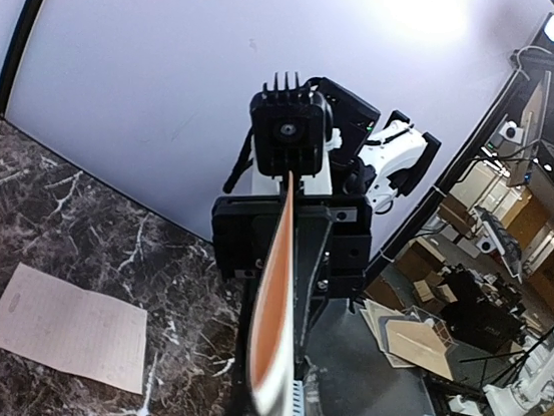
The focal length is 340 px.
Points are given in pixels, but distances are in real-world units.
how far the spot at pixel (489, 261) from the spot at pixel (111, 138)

Around 191.0 in

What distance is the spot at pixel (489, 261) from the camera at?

Around 162.2 in

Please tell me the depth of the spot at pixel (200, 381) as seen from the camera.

Around 16.9 in

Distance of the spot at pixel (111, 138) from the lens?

Around 27.2 in

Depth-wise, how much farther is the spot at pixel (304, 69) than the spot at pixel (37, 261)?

Around 8.6 in

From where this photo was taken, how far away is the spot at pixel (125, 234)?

Around 22.9 in

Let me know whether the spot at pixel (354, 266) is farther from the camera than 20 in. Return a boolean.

False

